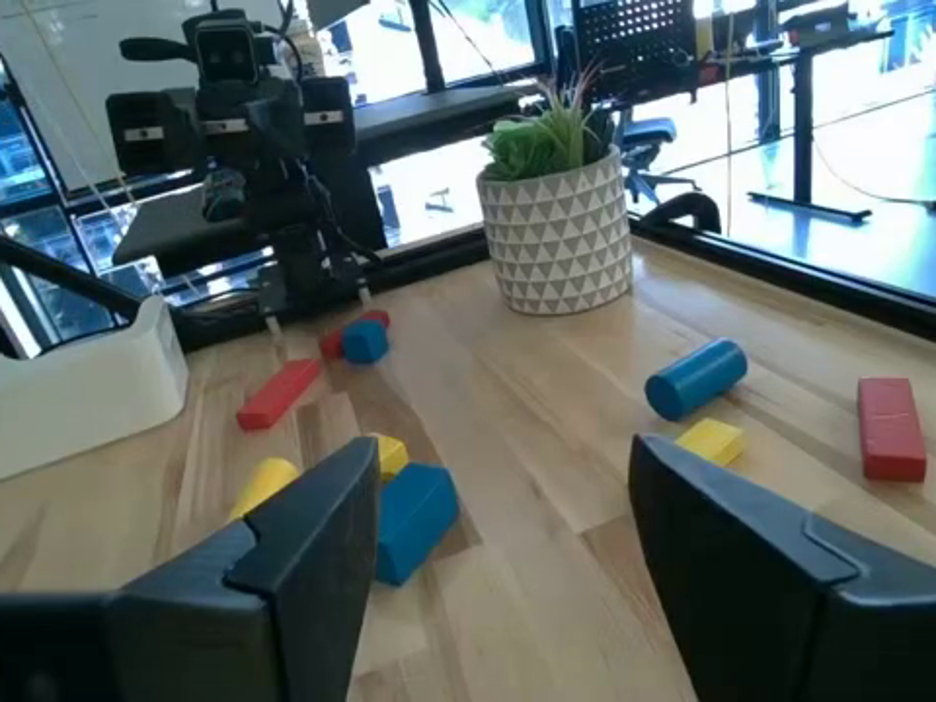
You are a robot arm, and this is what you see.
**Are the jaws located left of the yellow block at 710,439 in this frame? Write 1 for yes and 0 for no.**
1

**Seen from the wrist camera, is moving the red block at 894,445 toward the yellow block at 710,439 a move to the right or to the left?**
left

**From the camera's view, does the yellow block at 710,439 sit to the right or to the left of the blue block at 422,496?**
right

